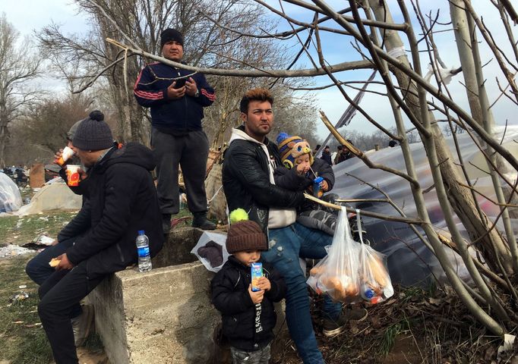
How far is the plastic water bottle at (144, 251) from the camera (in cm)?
311.9
